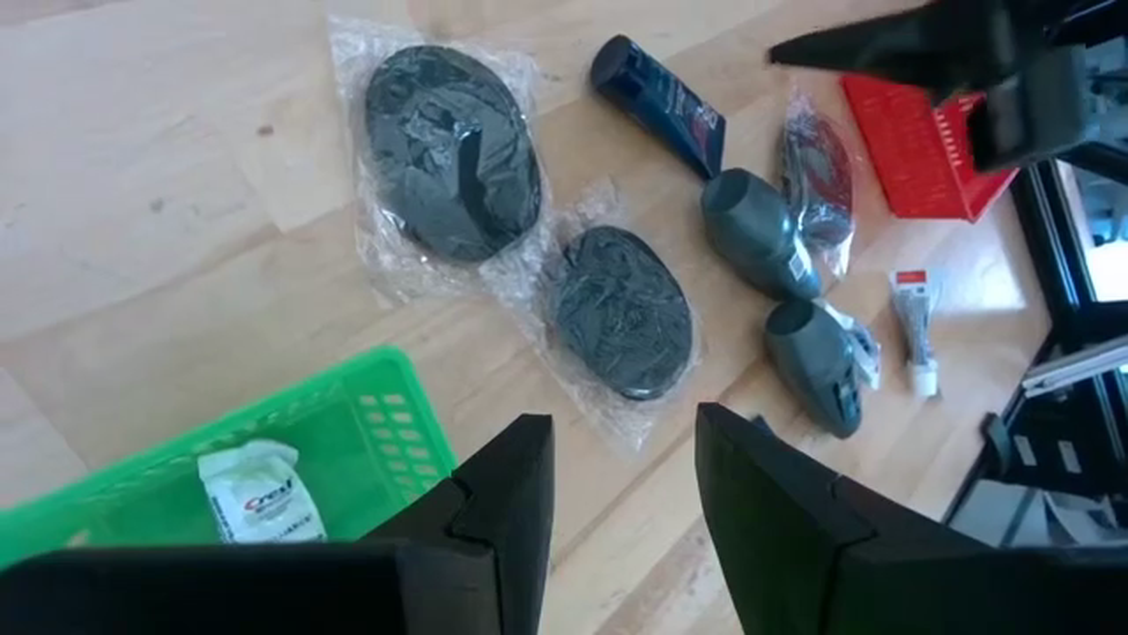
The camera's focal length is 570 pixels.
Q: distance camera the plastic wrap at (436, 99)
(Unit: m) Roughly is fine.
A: 0.25 m.
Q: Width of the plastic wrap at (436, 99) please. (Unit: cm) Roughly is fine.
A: 8 cm.
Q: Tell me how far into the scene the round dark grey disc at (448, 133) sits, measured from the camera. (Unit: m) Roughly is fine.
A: 0.25 m.
